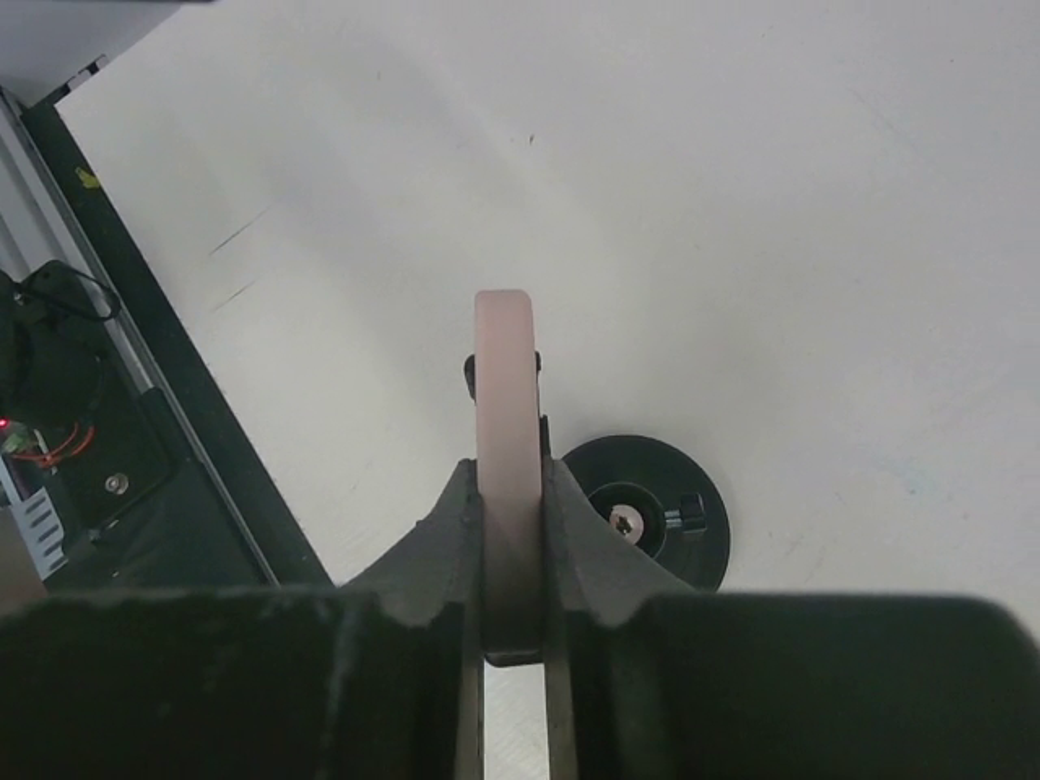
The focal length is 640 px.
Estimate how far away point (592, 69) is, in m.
0.431
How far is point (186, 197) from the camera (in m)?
0.466
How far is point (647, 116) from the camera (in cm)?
41.7
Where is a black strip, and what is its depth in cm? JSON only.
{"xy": [280, 537], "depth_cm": 39.8}
